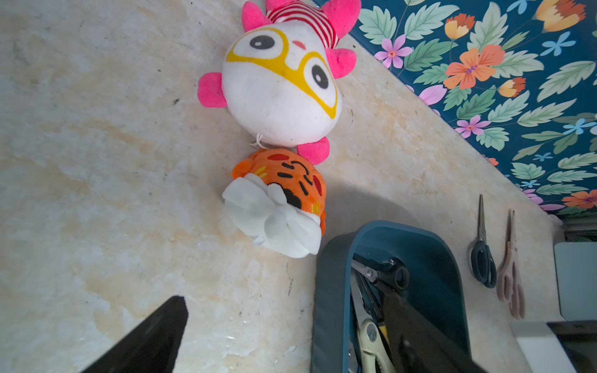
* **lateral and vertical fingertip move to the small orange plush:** 0.7 cm to the left; 1.9 cm up
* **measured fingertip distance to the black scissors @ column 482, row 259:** 44.1 cm
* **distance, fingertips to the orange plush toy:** 8.2 cm
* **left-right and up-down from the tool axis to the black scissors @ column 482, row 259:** 34.1 cm to the right; 18.3 cm down
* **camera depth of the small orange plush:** 18.5 cm
